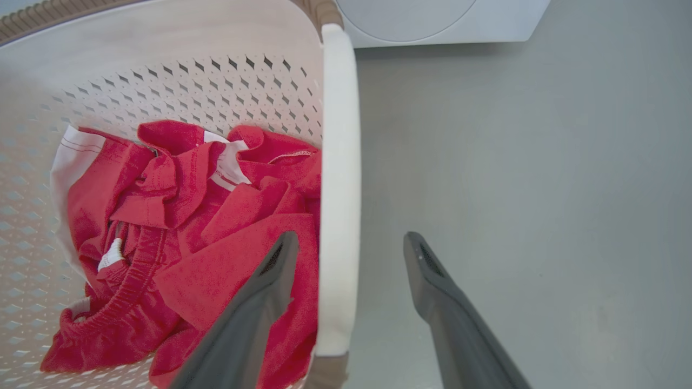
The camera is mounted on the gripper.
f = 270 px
(1) What's the depth of the spot at pixel (x=466, y=22) in this frame?
1: 41.7 cm
2: 89.5 cm
3: 19.4 cm
4: 192.0 cm
Solution: 3
(2) Is the spot at pixel (x=420, y=20) nearer than 10 cm to the camera or not?
1: No
2: Yes
Solution: 1
(3) distance the spot at pixel (x=280, y=116) and the spot at pixel (x=109, y=287)
1: 17.4 cm
2: 32.2 cm
Solution: 1
(4) What's the distance to the spot at pixel (x=109, y=287) from the camera position?
1: 8.5 cm
2: 12.6 cm
3: 5.7 cm
4: 18.8 cm
Solution: 4
(5) What is the distance between the camera and the spot at pixel (x=116, y=267)?
1: 3.9 cm
2: 8.4 cm
3: 18.2 cm
4: 1.8 cm
Solution: 3
(6) does the spot at pixel (x=99, y=273) sit further than 40 cm away from the lens
1: Yes
2: No
Solution: 2
(7) How far apart, point to point, are the spot at pixel (x=420, y=20) and the spot at pixel (x=418, y=60)?
1: 16.8 cm
2: 9.2 cm
3: 5.1 cm
4: 2.8 cm
Solution: 4
